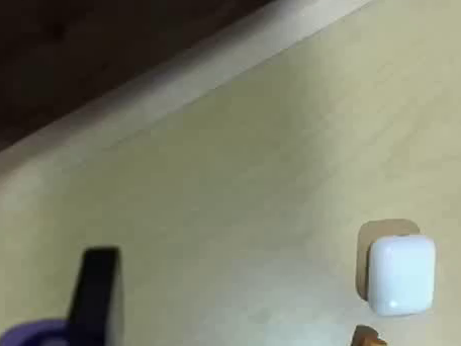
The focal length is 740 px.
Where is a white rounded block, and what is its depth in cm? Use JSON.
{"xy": [400, 256], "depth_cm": 47.5}
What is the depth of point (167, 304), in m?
0.47
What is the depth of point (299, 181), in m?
0.47
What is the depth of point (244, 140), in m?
0.46
